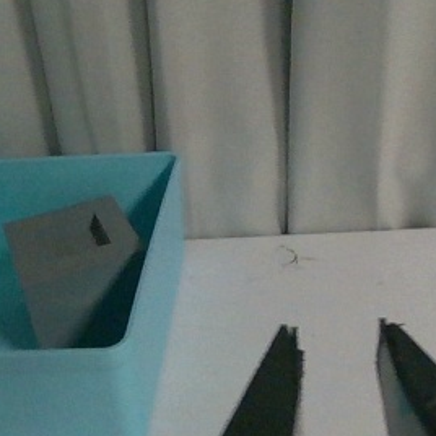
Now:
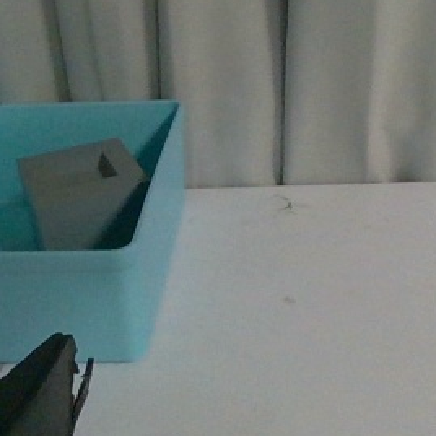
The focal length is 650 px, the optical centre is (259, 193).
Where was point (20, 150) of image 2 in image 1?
[9, 206]
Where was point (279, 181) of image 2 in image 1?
[283, 229]
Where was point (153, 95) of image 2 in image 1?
[148, 140]
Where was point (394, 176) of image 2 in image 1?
[406, 222]
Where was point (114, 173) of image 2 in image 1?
[108, 240]
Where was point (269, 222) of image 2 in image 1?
[274, 278]
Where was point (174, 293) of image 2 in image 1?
[175, 367]
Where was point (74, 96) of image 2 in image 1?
[62, 142]
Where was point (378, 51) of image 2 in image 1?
[388, 97]
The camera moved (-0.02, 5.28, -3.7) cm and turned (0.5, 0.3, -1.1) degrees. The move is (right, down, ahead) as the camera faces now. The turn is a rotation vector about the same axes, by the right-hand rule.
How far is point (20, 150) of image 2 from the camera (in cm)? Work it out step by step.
Same point in image 1: (9, 206)
Lens distortion: small
With the camera's turn undone = (9, 206) rotated by (-0.5, -0.3, 1.1) degrees = (5, 207)
Disparity in y = 207 - 150 = 57 px
Pixels from centre = 207 - 193 = 14 px
Depth = (focal length × move down - pixels from centre × move ahead) / disparity = (650 × 5.28 - 14 × (-3.7)) / 57 = (3432 - (-51.8)) / 57 = 3483.8 / 57 = 61.1 cm
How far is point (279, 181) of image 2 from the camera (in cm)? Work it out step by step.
Same point in image 1: (283, 229)
Lens distortion: small
With the camera's turn undone = (283, 229) rotated by (-0.5, -0.3, 1.1) degrees = (279, 235)
Disparity in y = 235 - 181 = 54 px
Pixels from centre = 235 - 193 = 42 px
Depth = (focal length × move down - pixels from centre × move ahead) / disparity = (650 × 5.28 - 42 × (-3.7)) / 54 = (3432 - (-155.4)) / 54 = 3587.4 / 54 = 66.4 cm
